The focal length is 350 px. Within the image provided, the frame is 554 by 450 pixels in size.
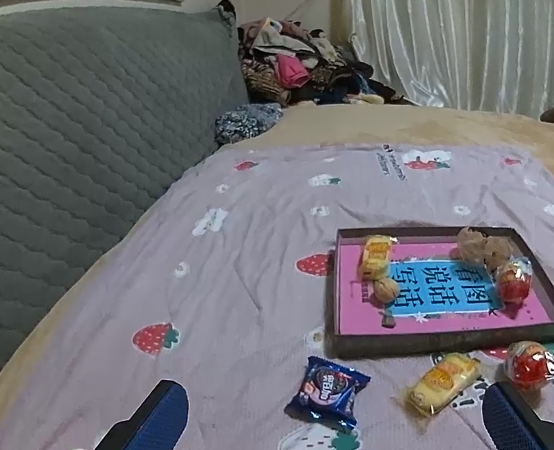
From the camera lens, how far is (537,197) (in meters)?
0.633

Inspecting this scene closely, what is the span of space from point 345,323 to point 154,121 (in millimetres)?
821

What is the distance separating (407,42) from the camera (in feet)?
7.270

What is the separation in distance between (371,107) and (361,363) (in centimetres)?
146.1

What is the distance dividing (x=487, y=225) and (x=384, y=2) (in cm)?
229.7

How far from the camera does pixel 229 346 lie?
409 millimetres

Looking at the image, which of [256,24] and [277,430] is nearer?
[277,430]

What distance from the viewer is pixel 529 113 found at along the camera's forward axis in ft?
7.574

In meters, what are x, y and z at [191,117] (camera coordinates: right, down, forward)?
(-0.305, -0.378, 1.180)

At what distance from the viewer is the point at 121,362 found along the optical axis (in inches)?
15.66

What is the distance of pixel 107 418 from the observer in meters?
0.325

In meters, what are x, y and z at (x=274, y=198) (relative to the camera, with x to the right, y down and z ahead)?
(-0.005, -0.054, 0.740)

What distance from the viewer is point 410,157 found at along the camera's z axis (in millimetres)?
887

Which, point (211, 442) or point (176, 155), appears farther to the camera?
point (176, 155)

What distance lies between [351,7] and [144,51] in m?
1.900

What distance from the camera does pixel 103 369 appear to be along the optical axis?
1.274 ft

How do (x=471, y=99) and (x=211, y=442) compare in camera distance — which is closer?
(x=211, y=442)

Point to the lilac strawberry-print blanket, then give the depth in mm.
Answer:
(241, 244), 611 mm

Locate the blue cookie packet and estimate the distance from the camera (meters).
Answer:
(328, 391), 0.313 meters
